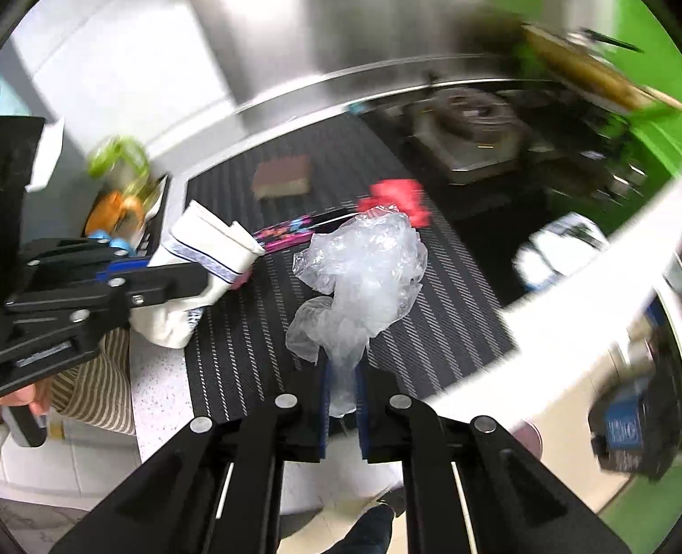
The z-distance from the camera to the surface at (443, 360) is 0.206 m.
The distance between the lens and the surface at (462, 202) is 0.273 m.
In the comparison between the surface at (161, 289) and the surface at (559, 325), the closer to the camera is the surface at (161, 289).
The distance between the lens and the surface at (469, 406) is 0.184 m.
